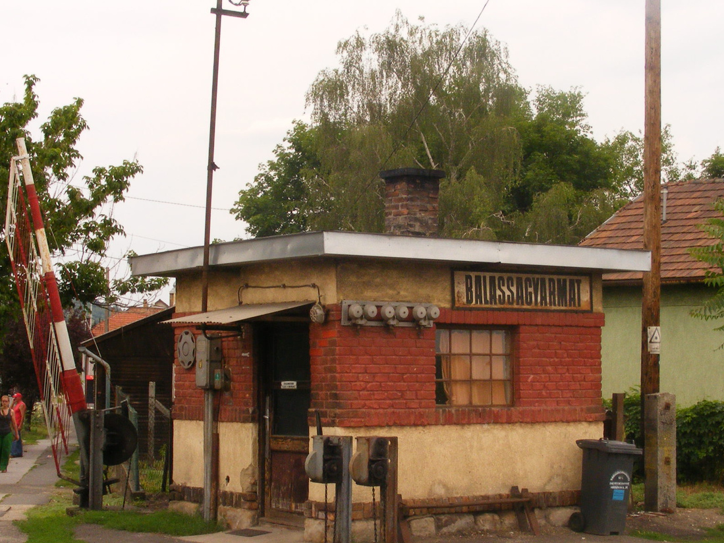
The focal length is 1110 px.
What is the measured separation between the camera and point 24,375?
3347 centimetres

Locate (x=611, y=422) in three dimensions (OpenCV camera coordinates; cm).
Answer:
(318, 192, 1400)

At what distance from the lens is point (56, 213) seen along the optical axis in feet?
66.4

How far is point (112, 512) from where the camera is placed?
1355 cm

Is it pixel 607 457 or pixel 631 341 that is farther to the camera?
pixel 631 341

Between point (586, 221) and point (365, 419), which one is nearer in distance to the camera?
point (365, 419)

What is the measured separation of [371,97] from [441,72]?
9.03 feet

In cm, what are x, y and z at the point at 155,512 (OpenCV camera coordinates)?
(-259, 302, 1390)

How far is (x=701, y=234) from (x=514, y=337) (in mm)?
8972

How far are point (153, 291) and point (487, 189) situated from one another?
21.9 meters

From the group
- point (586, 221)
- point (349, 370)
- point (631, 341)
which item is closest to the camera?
point (349, 370)

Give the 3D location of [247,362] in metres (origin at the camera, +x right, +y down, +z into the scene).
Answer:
(-1.32, 1.04, 12.79)

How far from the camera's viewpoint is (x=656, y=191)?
48.0ft

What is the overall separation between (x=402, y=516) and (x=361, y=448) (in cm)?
150

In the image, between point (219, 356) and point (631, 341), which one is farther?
point (631, 341)

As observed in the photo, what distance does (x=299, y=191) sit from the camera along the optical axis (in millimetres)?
52257

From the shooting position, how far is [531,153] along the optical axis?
166 ft

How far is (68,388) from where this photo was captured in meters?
13.6

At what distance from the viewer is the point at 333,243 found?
11102 millimetres

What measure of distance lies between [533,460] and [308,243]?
3.80 metres

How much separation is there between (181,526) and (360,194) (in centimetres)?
2787

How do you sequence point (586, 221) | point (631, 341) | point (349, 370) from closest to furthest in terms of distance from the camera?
1. point (349, 370)
2. point (631, 341)
3. point (586, 221)

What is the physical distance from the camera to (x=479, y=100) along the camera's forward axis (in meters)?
41.6
